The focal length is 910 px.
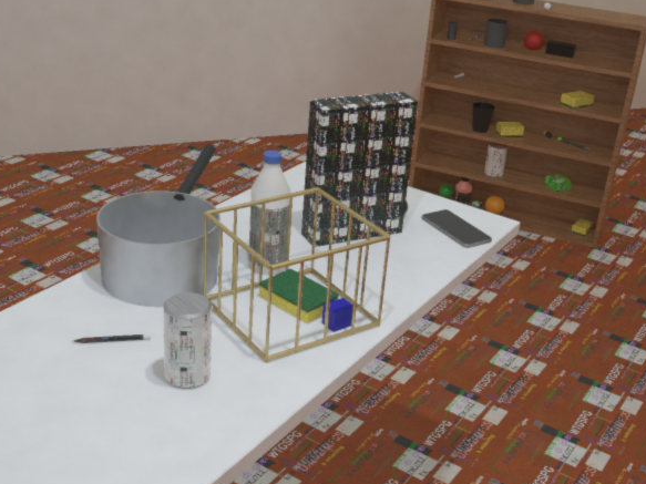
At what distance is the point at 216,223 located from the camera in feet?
4.53

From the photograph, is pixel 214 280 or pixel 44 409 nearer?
pixel 44 409

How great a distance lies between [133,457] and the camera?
1.14 m

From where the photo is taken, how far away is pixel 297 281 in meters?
1.51

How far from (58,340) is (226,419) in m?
0.31

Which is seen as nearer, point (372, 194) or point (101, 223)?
point (101, 223)

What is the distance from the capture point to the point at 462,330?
9.492 ft

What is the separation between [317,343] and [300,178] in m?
0.64

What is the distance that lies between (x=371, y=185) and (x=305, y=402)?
1.754 ft

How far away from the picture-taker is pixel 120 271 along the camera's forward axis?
1443 millimetres

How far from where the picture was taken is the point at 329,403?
251.2 centimetres

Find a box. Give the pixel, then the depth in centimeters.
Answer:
(358, 163), 163.9 centimeters

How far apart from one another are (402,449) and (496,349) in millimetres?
592

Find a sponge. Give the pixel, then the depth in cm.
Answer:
(289,295), 146.8 cm

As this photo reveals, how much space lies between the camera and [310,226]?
1.68 meters

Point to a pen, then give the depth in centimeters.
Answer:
(113, 338), 136.1 centimeters

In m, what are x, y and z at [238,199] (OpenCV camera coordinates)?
(-0.171, -0.085, 1.840)

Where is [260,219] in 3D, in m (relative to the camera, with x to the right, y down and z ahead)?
(-0.104, -0.037, 1.530)

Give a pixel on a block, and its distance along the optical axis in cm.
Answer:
(338, 315), 142.0 cm

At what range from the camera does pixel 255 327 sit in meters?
1.43

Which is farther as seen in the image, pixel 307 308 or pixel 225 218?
pixel 225 218
